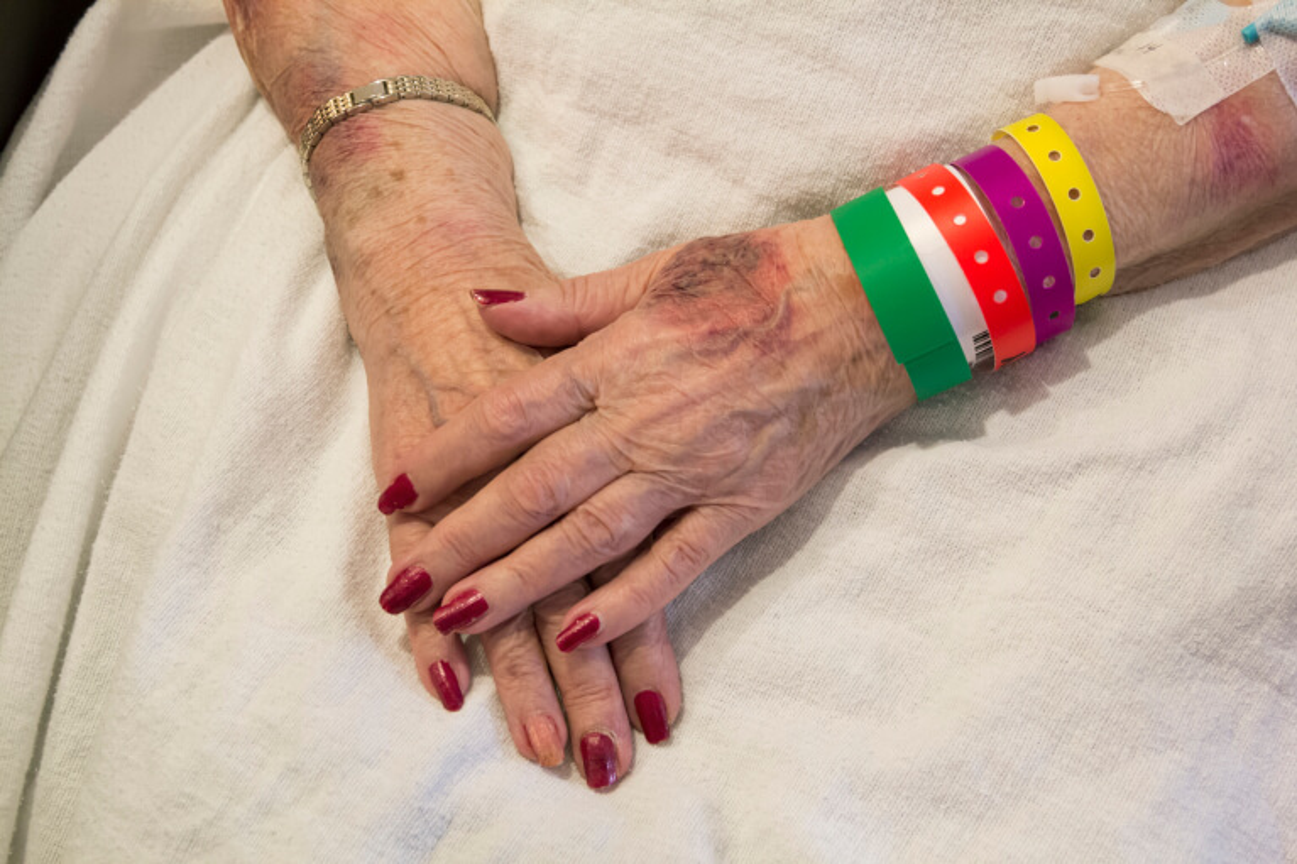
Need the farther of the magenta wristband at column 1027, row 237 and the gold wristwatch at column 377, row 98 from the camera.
gold wristwatch

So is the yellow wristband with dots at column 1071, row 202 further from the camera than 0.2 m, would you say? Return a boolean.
true

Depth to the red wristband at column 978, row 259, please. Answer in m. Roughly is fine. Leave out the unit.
0.36

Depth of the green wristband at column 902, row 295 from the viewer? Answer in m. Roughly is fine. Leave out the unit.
0.37

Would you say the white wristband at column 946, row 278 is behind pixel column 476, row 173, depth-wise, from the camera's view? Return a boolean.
false

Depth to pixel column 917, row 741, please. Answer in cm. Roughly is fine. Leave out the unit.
35

